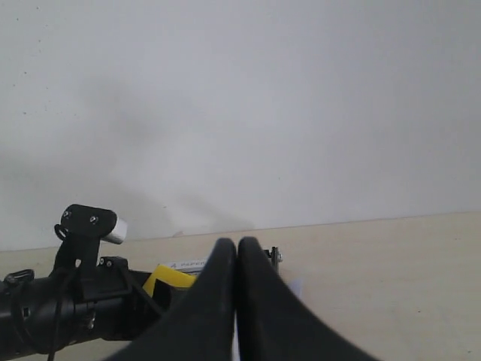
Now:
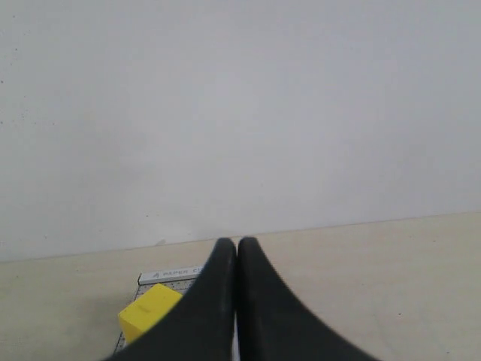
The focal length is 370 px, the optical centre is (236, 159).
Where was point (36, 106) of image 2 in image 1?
[58, 97]
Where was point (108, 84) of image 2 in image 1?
[128, 76]
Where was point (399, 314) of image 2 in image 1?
[418, 312]
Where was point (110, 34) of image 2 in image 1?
[130, 26]
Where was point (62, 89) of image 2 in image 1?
[82, 81]
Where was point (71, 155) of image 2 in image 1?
[91, 146]
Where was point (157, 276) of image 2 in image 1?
[174, 267]
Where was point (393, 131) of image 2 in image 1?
[416, 126]
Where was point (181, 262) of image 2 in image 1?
[198, 253]
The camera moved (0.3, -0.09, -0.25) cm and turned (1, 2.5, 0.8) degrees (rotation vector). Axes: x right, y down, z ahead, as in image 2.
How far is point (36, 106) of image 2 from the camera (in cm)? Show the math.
In image 1: (58, 97)
Lens distortion: small
With the camera's turn undone = (58, 97) rotated by (-1, -2.5, -0.8) degrees = (37, 105)
Parallax in x = 37 − 36 = 1 px, too small to triangulate
Estimated depth ≈ 63.1 cm
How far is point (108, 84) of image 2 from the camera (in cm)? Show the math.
In image 1: (128, 76)
Lens distortion: small
With the camera's turn undone = (128, 76) rotated by (-1, -2.5, -0.8) degrees = (110, 83)
Parallax in x = 110 − 108 = 2 px, too small to triangulate
Estimated depth ≈ 61.0 cm
